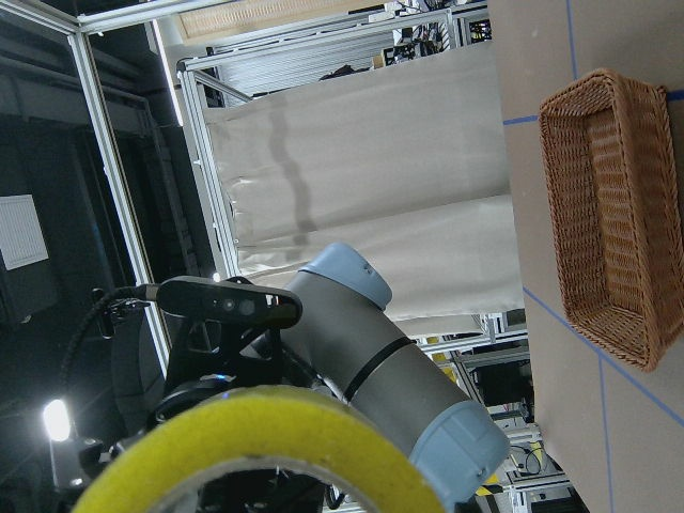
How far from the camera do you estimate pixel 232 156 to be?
175.1 cm

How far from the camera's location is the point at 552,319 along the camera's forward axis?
1.028 meters

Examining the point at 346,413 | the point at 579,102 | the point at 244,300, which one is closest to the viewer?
the point at 346,413

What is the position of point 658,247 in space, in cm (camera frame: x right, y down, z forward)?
(34.4, -0.8, 53.5)

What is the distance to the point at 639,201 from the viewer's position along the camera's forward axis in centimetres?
51.6

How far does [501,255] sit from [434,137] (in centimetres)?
47.4

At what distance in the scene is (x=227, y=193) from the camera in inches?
70.41

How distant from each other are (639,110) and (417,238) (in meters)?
1.234

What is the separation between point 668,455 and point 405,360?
535 mm

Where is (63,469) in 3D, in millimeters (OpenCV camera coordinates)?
(-132, 102, 232)

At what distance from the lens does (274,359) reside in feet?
1.089

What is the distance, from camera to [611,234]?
686 mm

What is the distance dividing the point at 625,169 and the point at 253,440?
529 mm

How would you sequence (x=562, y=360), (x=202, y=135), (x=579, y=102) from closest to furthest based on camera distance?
1. (x=579, y=102)
2. (x=562, y=360)
3. (x=202, y=135)

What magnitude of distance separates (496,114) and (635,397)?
3.793ft

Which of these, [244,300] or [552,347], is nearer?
[244,300]

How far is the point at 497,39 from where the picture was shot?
1.078 metres

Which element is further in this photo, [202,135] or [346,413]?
[202,135]

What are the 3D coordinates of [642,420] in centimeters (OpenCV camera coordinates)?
(43.5, 24.0, 71.1)

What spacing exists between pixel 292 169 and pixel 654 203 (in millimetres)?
1353

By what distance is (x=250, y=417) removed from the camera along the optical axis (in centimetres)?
12.6

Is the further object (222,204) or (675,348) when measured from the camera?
(222,204)

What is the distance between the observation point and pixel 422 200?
173.5 centimetres
